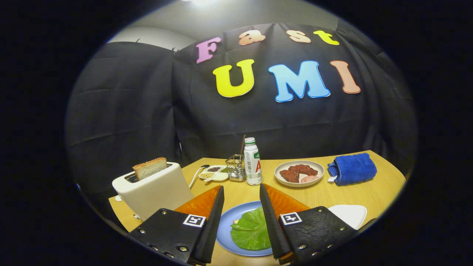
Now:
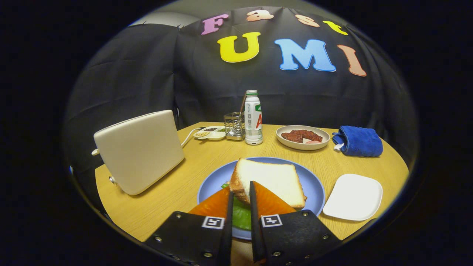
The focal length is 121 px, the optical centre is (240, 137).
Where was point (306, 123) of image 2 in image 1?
[303, 154]
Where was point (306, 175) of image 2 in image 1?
hidden
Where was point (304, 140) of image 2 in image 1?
[300, 177]
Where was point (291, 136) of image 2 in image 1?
[288, 175]
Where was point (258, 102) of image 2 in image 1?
[256, 150]
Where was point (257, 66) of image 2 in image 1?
[254, 99]
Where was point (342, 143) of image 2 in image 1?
[335, 175]
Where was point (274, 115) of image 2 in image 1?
[272, 149]
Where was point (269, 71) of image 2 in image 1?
[266, 104]
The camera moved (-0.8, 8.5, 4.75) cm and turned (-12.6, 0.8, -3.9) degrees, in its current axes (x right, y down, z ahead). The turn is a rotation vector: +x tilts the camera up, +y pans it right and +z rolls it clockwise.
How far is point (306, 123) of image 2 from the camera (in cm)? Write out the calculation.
Same point in image 1: (303, 154)
Lens distortion: too large to triangulate
Depth by eye ≈ 65.4 cm
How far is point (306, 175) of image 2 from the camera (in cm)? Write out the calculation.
Same point in image 1: hidden, so can't triangulate
Depth by eye ≈ 19.6 cm
